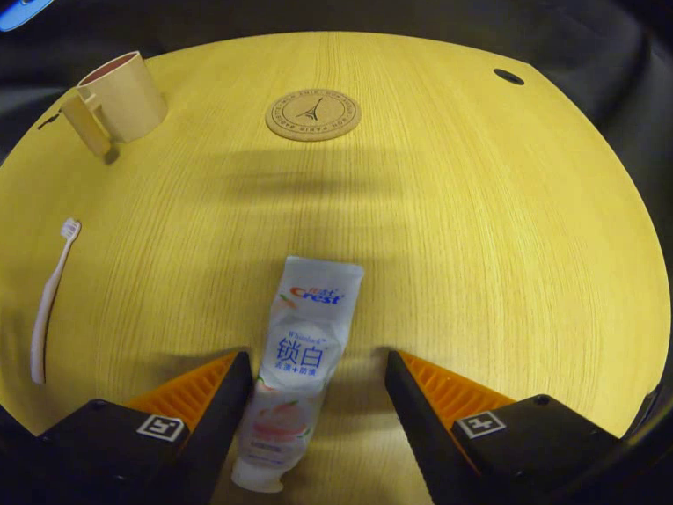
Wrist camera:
Operator: Tell me the distance between the camera and the spot at (127,247).
A. 7.2 inches B. 4.7 inches
Robot: A
Operator: How much distance separates the camera from the spot at (393,362)?
A. 10.3 inches B. 5.5 inches
Robot: B
Operator: How far back from the lens is the spot at (217,44)?
A. 30.2 inches B. 14.1 inches
Robot: B
Operator: Please tell me whether the spot at (271,252) or the spot at (297,171) is farther from the camera.
A. the spot at (297,171) B. the spot at (271,252)
Robot: A
Operator: Between the spot at (427,155) and the spot at (544,269), which is further from where the shot was taken?
A. the spot at (427,155) B. the spot at (544,269)
Robot: A
Operator: What's the as-the-crow-flies distance from the spot at (544,269) to the spot at (427,155)?
A. 9.4 inches B. 5.9 inches
Robot: B
